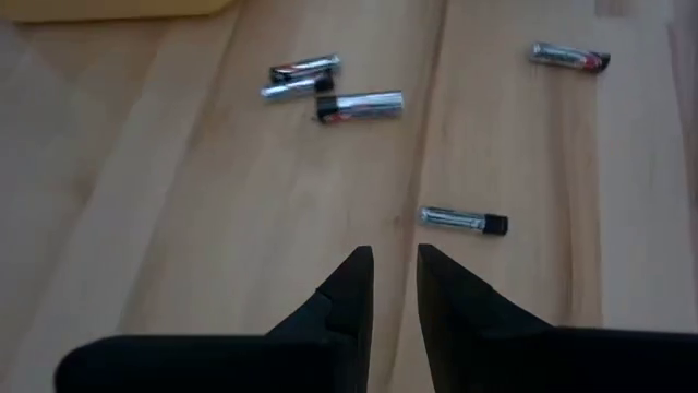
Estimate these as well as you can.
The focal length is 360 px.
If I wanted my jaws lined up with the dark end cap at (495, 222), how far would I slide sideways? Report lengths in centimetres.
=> About 6.1 cm to the right.
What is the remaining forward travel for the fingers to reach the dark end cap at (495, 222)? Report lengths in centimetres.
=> About 6.7 cm, forward only.
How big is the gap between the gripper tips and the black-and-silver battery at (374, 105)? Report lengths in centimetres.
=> About 11.5 cm.
